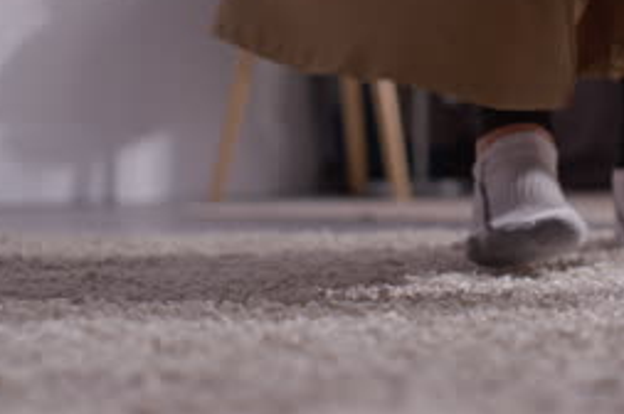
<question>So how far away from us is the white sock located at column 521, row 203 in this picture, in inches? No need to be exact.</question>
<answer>50</answer>
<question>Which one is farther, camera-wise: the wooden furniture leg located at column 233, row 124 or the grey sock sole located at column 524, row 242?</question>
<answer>wooden furniture leg</answer>
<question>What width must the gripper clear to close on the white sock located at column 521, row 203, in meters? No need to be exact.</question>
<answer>0.08</answer>
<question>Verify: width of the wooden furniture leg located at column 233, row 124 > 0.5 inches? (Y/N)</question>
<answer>Y.</answer>
